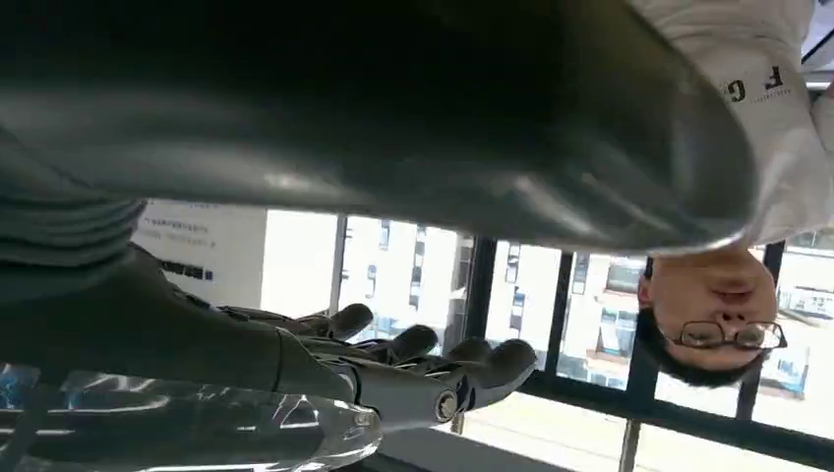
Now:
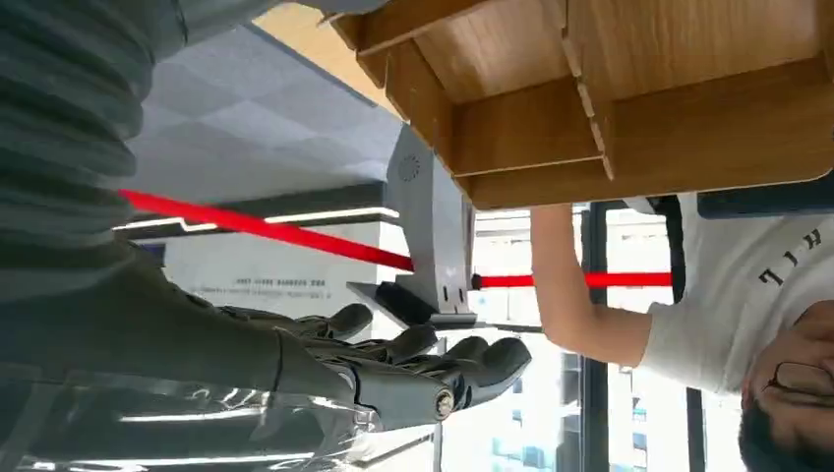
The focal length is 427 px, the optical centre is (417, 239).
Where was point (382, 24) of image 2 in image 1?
out of view
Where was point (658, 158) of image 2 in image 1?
out of view
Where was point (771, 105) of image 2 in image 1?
out of view
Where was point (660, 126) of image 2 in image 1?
out of view
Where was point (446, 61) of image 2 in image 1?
out of view
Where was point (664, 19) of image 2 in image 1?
out of view
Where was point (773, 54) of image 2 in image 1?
out of view
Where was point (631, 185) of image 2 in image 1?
out of view
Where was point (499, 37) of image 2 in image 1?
out of view
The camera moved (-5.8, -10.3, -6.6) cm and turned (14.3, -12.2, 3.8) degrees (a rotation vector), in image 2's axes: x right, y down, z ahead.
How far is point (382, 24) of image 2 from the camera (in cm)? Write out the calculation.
Same point in image 1: out of view, so can't triangulate
Depth by eye ≈ 21.9 cm
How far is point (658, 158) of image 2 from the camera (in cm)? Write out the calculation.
Same point in image 1: out of view, so can't triangulate
Depth by eye ≈ 24.7 cm
